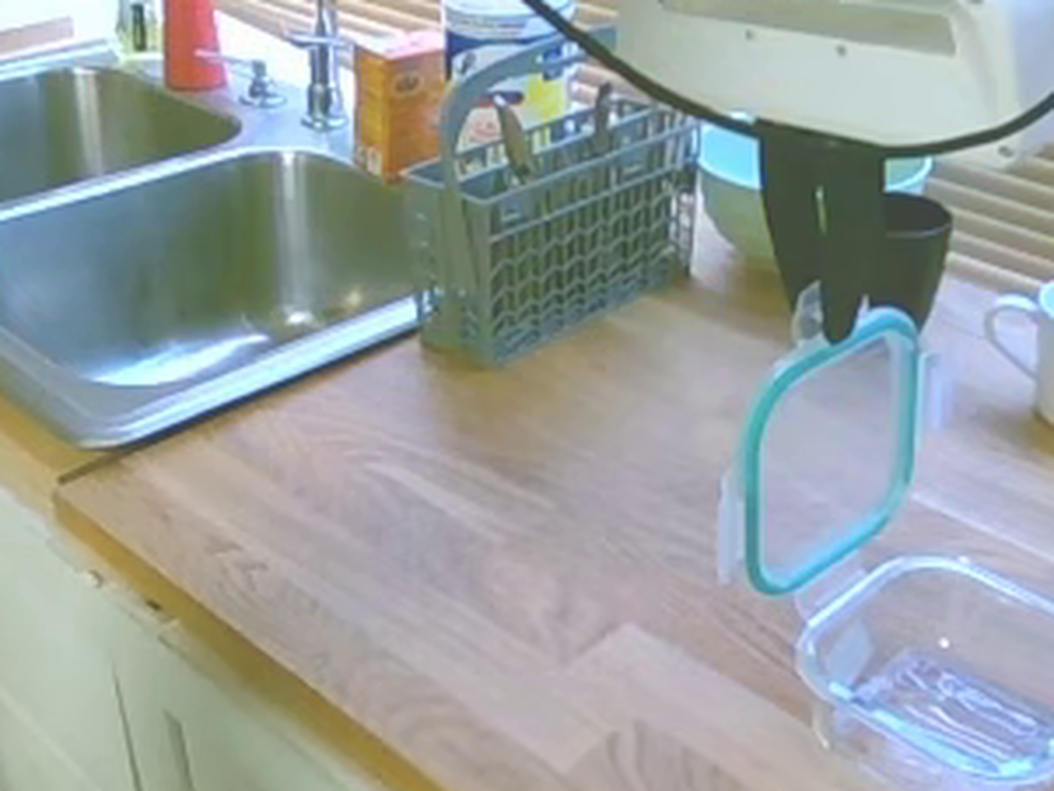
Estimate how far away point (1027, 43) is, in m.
0.464
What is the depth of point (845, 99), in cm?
52.8
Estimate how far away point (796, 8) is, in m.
0.529
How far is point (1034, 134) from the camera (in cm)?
48.1
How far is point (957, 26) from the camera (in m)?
0.482
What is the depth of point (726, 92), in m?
0.571
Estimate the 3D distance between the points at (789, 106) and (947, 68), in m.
0.077
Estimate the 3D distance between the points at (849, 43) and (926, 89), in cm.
3.6
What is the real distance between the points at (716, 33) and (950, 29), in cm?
10.9
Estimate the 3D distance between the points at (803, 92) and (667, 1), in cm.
7.6
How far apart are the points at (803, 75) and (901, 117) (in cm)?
4.6
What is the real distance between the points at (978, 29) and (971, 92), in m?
0.024
